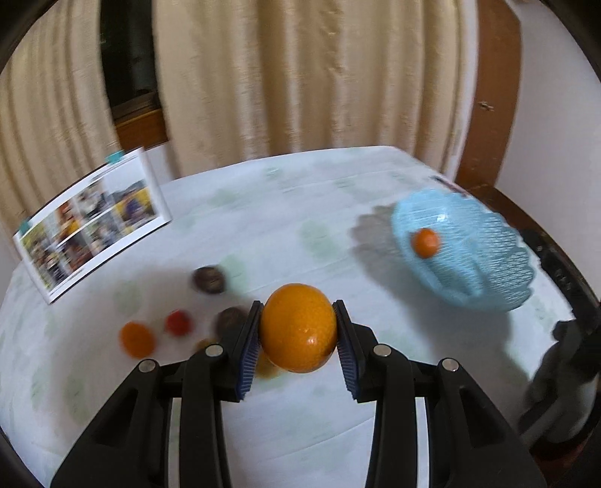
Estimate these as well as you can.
Seen from the camera, the point at (453,196) lies at a depth of 12 inches.
The distance from the camera to the point at (370,164) is 19 inches.
Straight-line distance, the point at (453,196) to the point at (430,128): 28 inches.
The picture puts the point at (363,273) at a depth of 11 inches.
The depth of the point at (164,312) is 9 inches.
In this photo, of the point at (430,128) and the point at (444,314), the more distant one is the point at (430,128).
In camera coordinates, the point at (298,109) has a depth of 22 inches.
The vector from the point at (298,109) to the point at (363,273) has a length of 21 inches.
